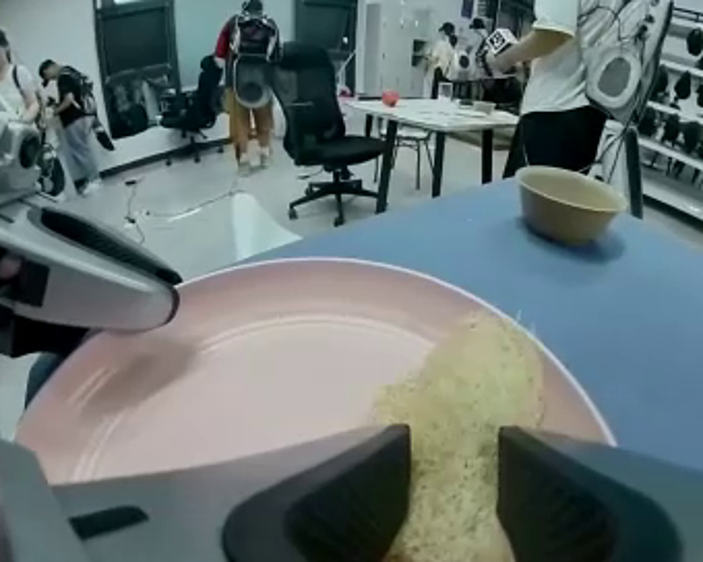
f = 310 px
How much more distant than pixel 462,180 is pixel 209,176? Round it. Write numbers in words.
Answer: forty-nine centimetres
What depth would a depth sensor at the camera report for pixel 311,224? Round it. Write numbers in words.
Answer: two hundred one centimetres
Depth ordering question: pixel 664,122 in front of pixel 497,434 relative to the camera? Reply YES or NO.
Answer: NO
